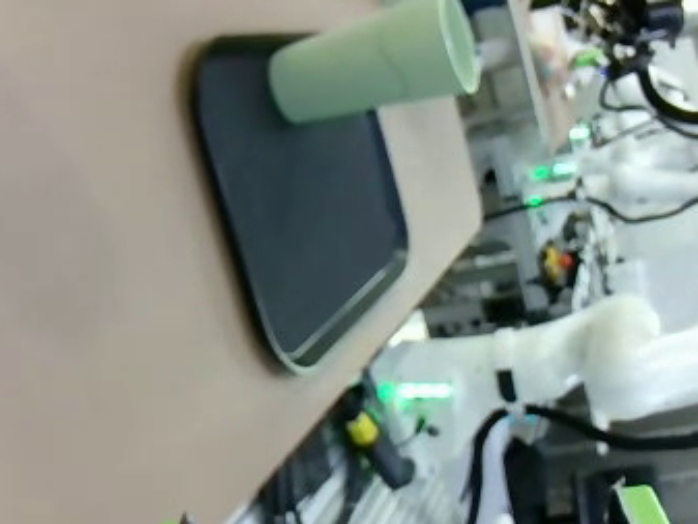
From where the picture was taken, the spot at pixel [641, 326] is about 94.2 cm away.
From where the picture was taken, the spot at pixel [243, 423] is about 50.2 cm away.
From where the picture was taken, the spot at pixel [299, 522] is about 79.6 cm away.
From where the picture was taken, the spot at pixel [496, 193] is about 247.7 cm away.
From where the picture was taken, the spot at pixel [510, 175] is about 249.7 cm away.
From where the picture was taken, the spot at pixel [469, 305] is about 271.4 cm away.
